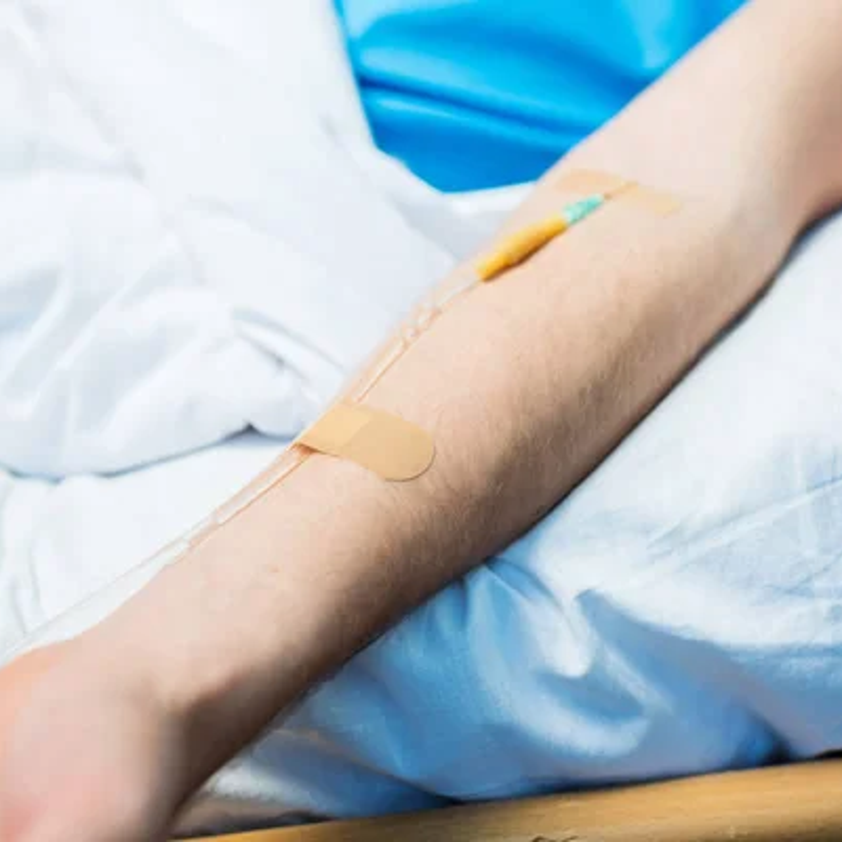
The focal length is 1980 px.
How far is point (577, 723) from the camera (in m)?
0.739
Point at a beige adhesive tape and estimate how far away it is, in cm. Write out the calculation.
Position in the image: (371, 440)
Endpoints: (312, 426), (432, 457)
Size in the image = √((432 - 312)² + (457 - 426)²) = 124 px
Physical size ≈ 4.8 cm
Depth = focal length × physical size / size in the image = 1980 × 4.8 / 124 = 76.6 cm
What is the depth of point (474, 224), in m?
0.956
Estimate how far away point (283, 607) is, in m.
0.707
